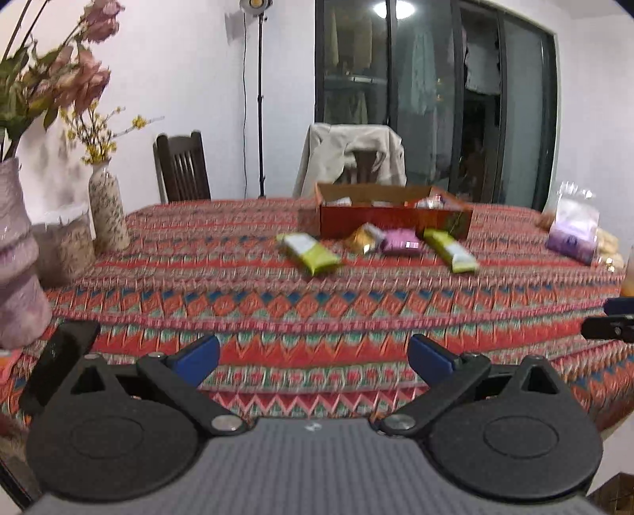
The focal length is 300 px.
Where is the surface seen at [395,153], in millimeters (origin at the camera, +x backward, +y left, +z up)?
(-1395, -410, 565)

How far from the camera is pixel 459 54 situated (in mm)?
1744

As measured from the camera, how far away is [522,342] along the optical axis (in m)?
0.284

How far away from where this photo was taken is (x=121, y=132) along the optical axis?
2.125ft

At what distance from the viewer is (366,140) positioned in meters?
1.389

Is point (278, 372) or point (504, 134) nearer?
point (278, 372)

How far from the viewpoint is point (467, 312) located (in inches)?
13.72

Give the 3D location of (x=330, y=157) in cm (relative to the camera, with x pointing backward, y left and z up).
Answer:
(-141.4, -8.0, 53.1)

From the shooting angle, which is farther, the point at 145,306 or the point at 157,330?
the point at 145,306

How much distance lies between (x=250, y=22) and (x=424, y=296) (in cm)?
206.5

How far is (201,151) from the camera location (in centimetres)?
120.5

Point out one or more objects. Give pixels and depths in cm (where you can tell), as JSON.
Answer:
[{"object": "purple label", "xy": [573, 234]}, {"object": "gold packet", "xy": [365, 238], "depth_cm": 51.8}, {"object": "patterned cloth", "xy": [317, 305], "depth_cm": 37.0}, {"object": "pink packet", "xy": [400, 243], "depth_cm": 50.8}, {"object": "open red box", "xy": [396, 220], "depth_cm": 56.0}, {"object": "green-and-white bar", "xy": [311, 254], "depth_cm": 46.0}]

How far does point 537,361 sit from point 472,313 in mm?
302

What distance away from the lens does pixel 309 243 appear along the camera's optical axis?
0.494 meters

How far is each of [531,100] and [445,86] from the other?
3.060 feet

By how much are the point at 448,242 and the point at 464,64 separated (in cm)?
299.8

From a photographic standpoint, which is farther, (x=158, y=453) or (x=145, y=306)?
(x=145, y=306)

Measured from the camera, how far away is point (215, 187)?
4.879 feet
